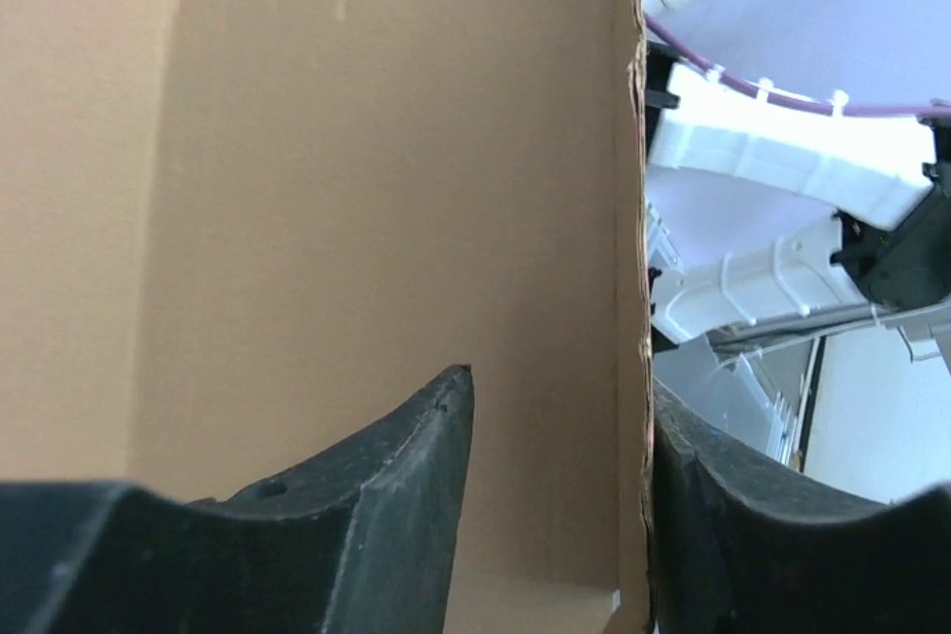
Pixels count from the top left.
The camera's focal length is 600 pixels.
distance, fingertips to the box seen at [312, 204] (mm) ... 95
